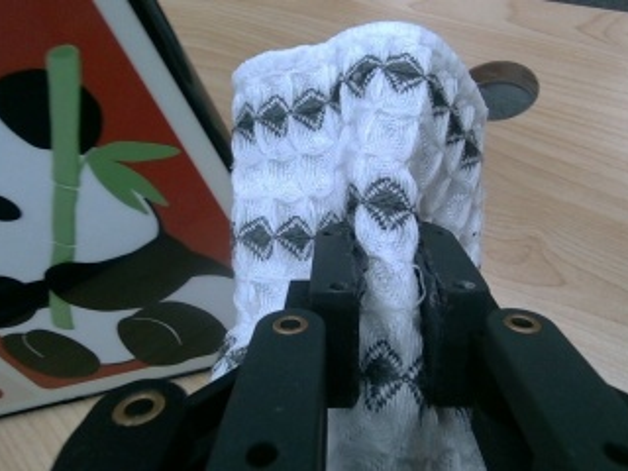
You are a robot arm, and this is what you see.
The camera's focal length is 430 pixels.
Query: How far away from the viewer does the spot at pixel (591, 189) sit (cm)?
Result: 20.6 centimetres
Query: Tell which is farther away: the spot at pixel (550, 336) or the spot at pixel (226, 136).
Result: the spot at pixel (226, 136)
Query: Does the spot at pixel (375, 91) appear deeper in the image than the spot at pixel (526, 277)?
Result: no
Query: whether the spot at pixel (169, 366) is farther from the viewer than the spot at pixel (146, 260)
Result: yes
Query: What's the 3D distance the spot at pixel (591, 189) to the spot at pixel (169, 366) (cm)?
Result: 23.4 centimetres
